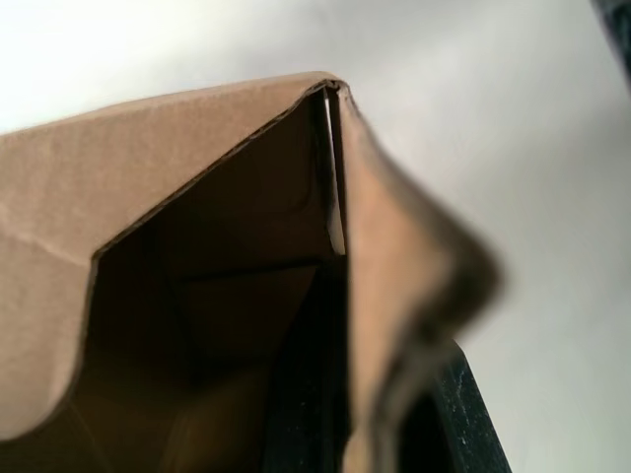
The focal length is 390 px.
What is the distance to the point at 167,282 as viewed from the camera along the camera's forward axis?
95mm

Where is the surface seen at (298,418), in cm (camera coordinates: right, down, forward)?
(-0.3, 2.7, 5.6)

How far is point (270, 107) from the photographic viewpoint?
5.5 centimetres

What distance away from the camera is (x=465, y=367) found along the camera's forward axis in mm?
64

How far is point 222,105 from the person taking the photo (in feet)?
0.169

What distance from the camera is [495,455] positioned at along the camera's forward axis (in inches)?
2.17

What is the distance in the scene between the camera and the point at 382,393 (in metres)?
0.060

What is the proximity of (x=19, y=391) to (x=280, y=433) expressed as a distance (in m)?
0.036

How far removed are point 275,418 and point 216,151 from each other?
3.8 cm

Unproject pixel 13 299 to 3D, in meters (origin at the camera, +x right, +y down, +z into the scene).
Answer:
(-0.044, 0.009, 0.056)

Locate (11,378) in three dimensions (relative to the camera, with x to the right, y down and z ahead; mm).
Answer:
(-42, 20, 53)

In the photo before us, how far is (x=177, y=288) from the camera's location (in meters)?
0.096

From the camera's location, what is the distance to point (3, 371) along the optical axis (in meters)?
0.053

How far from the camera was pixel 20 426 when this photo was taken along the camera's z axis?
0.052 meters

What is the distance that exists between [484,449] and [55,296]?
0.065m

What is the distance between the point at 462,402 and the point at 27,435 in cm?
6.3

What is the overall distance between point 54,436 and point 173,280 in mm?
39
